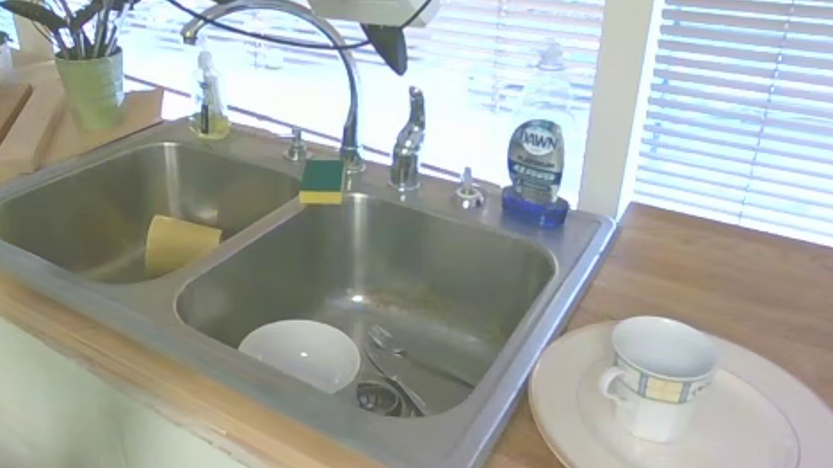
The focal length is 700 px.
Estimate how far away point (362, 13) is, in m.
0.87
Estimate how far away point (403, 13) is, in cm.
81.3
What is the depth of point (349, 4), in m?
0.87
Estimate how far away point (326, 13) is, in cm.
92.4
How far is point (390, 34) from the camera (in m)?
0.88
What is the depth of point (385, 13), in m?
0.84
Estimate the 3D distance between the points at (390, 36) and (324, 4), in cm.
9.9
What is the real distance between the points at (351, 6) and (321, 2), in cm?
5.7
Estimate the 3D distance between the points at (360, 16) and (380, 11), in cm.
4.3
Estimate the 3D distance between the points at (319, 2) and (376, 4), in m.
0.11
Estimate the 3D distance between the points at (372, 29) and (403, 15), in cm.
8.5
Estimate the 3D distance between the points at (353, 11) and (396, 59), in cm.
8.7
